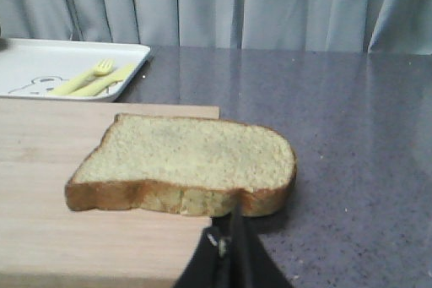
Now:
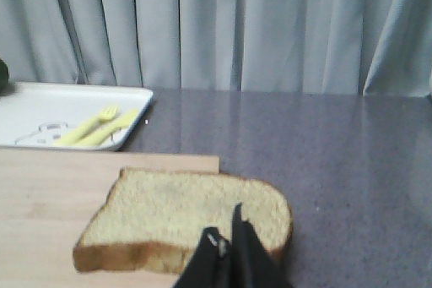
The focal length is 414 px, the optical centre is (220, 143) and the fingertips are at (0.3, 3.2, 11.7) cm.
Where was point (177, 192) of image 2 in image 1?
[175, 135]
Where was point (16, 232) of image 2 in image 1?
[6, 174]
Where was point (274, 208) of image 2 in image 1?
[277, 151]
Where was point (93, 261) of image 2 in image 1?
[86, 199]
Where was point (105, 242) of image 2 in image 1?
[99, 180]
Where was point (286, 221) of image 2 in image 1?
[289, 163]
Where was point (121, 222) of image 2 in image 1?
[115, 162]
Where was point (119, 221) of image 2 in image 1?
[114, 162]
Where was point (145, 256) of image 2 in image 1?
[141, 194]
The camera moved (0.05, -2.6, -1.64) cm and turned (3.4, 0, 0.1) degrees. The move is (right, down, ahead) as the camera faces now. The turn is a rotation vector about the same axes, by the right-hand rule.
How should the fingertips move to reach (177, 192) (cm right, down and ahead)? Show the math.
In image 1: (175, 135)
Lens distortion: small
Without the rotation = (175, 135) rotated by (-3.4, 0, -0.1) degrees = (175, 160)
Shift in y = 160 - 192 = -32 px
Pixels from centre = 160 - 143 = 17 px
Depth = (focal length * move down - pixels from centre * move ahead) / shift = (414 * (-2.6) - 17 * (-1.64)) / (-32) = (-1076.4 - (-27.88)) / (-32) = -1048.52 / (-32) = 32.8 cm
Right of the camera = (x - centre x) * depth / focal length = (177 - 220) * 32.8 / 414 = -3.4 cm
Down from the camera = (y - centre y) * depth / focal length = (192 - 143) * 32.8 / 414 = 3.9 cm
From the fingertips = (right, down, depth) - fingertips = (-3.4, 3.9, 32.8) - (0.3, 3.2, 11.7) = (-3.7, 0.7, 21.1) cm
Between the fingers? no
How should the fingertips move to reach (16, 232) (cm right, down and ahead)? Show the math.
In image 1: (6, 174)
Lens distortion: small
Without the rotation = (6, 174) rotated by (-3.4, 0, -0.1) degrees = (5, 199)
Shift in y = 199 - 232 = -33 px
Pixels from centre = 199 - 143 = 56 px
Depth = (focal length * move down - pixels from centre * move ahead) / shift = (414 * (-2.6) - 56 * (-1.64)) / (-33) = (-1076.4 - (-91.84)) / (-33) = -984.56 / (-33) = 29.8 cm
Right of the camera = (x - centre x) * depth / focal length = (16 - 220) * 29.8 / 414 = -14.7 cm
Down from the camera = (y - centre y) * depth / focal length = (232 - 143) * 29.8 / 414 = 6.4 cm
From the fingertips = (right, down, depth) - fingertips = (-14.7, 6.4, 29.8) - (0.3, 3.2, 11.7) = (-15.0, 3.2, 18.1) cm
Between the fingers? no
